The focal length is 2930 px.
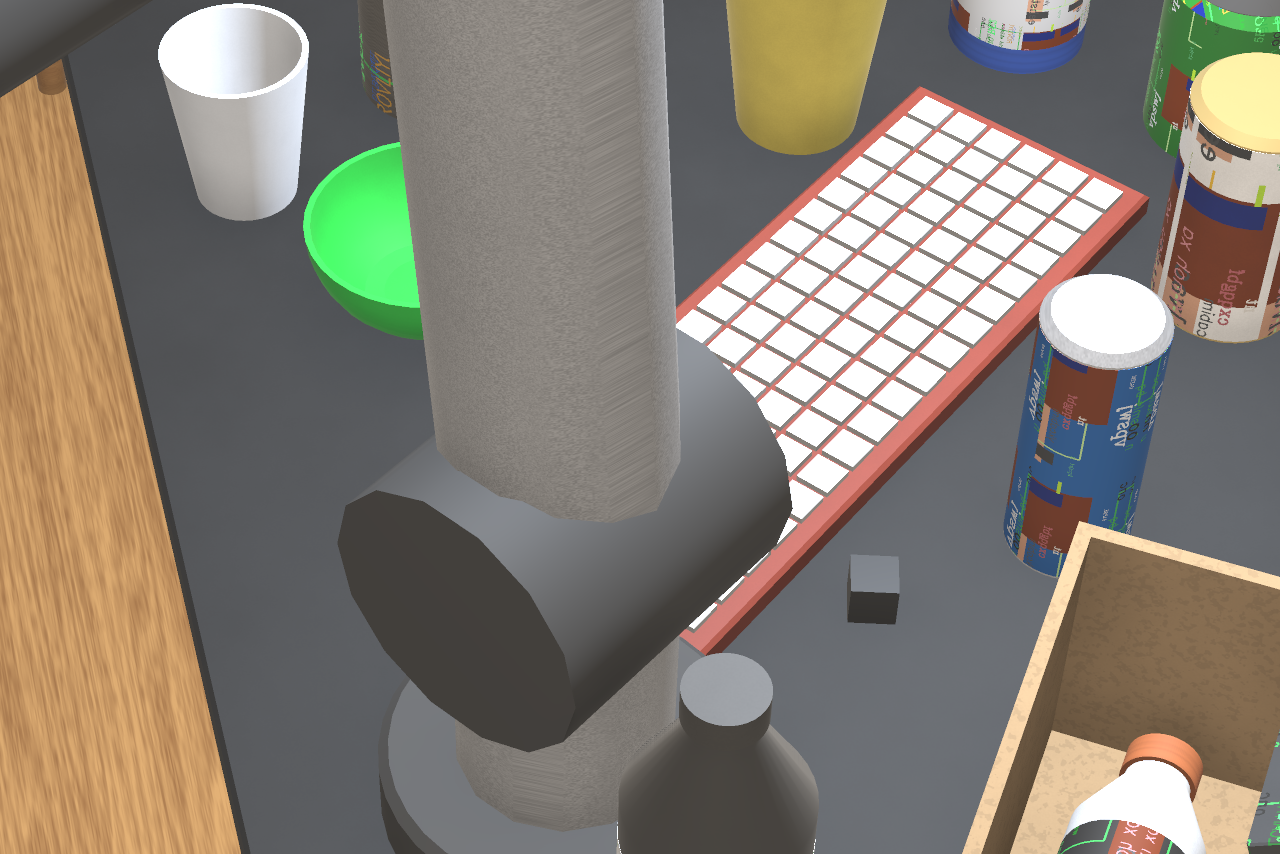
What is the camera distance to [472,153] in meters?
0.871

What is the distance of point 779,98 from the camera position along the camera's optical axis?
4.551 feet

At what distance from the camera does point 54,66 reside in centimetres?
285.9

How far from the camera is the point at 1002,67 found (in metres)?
1.461

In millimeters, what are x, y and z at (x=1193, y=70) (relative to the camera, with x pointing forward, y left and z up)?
(1372, -259, 167)

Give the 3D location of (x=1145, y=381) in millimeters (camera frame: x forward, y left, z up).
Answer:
(1147, -198, 18)

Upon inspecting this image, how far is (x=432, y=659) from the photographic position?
1.027m

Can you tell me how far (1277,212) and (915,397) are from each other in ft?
0.576

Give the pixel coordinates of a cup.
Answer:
(245, 128)

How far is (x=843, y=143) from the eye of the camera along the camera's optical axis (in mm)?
1422

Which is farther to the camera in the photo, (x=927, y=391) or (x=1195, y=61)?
(x=1195, y=61)

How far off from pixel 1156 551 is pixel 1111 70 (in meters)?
0.444

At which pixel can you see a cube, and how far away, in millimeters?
(873, 589), 1200 millimeters

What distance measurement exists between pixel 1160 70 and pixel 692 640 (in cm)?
40.0

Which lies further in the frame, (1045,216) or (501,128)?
(1045,216)

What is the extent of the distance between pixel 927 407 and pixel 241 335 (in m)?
0.310

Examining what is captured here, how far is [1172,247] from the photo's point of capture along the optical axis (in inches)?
51.70

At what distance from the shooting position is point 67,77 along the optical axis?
1.461 m
